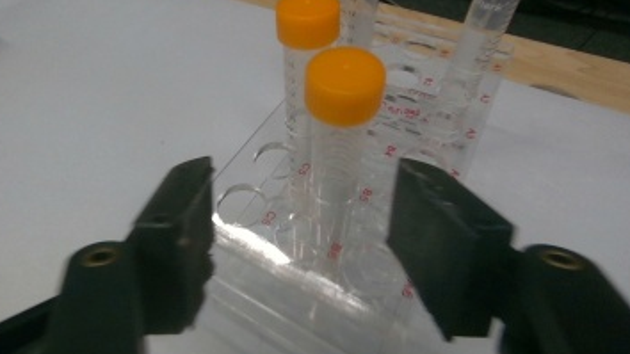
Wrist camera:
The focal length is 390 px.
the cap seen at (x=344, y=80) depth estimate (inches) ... 3.8
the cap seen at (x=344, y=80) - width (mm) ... 19
